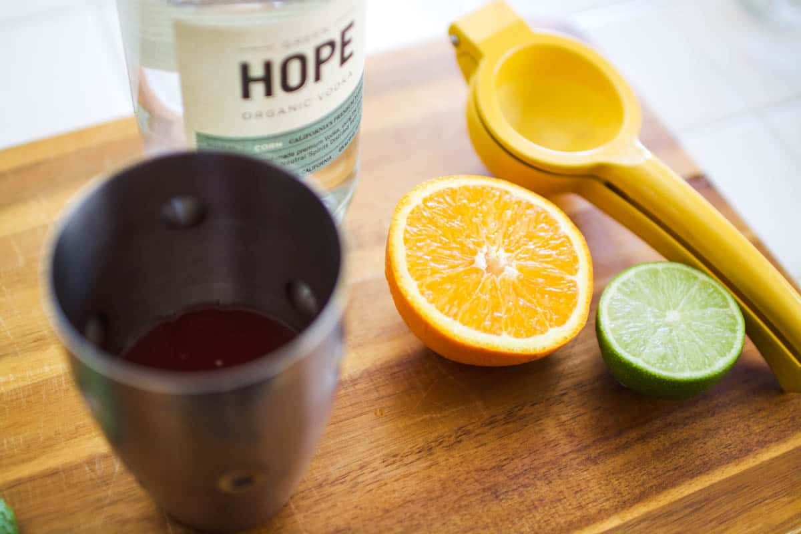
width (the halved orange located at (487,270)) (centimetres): 7.5
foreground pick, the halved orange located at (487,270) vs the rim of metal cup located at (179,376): rim of metal cup
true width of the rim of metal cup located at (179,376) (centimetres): 7.4
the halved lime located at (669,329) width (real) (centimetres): 5.1
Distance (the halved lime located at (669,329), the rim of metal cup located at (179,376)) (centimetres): 18.9
